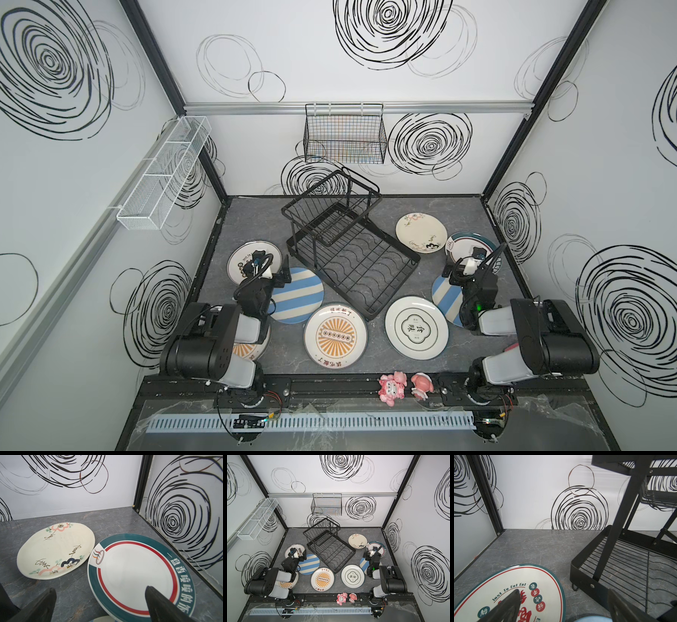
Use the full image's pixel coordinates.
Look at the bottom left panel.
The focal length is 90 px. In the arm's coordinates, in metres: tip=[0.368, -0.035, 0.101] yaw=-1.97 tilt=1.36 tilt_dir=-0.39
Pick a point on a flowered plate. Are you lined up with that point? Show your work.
Flowered plate: pixel (56, 553)
Going straight down, the gripper lands at: (101, 618)
Error right in the image ≈ -0.118 m
Error up in the image ≈ 0.130 m
Image right, in the arm's axes = (cos(yaw), sin(yaw)) = (cos(-1.97), sin(-1.97)) = (-0.389, -0.921)
Image up, in the arm's axes = (-sin(yaw), cos(yaw)) = (0.921, -0.389)
Move = error right · image right + error up · image up = -0.118 · (-0.389, -0.921) + 0.130 · (0.921, -0.389) = (0.166, 0.058) m
Goal = tip + move = (0.368, -0.035) + (0.166, 0.058) = (0.534, 0.023) m
Length of the move = √(0.166² + 0.058²) = 0.176 m
Lined up (within 0.02 m)? 0.176 ≥ 0.02, so no
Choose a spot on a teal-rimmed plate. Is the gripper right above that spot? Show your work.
Teal-rimmed plate: pixel (128, 570)
Going straight down, the gripper lands at: (101, 618)
Error right in the image ≈ 0.060 m
Error up in the image ≈ 0.074 m
Image right, in the arm's axes = (cos(yaw), sin(yaw)) = (cos(-1.97), sin(-1.97)) = (-0.389, -0.921)
Image up, in the arm's axes = (-sin(yaw), cos(yaw)) = (0.921, -0.389)
Move = error right · image right + error up · image up = 0.060 · (-0.389, -0.921) + 0.074 · (0.921, -0.389) = (0.045, -0.084) m
Goal = tip + move = (0.368, -0.035) + (0.045, -0.084) = (0.413, -0.119) m
Length of the move = √(0.045² + (-0.084)²) = 0.095 m
Lined up (within 0.02 m)? 0.095 ≥ 0.02, so no
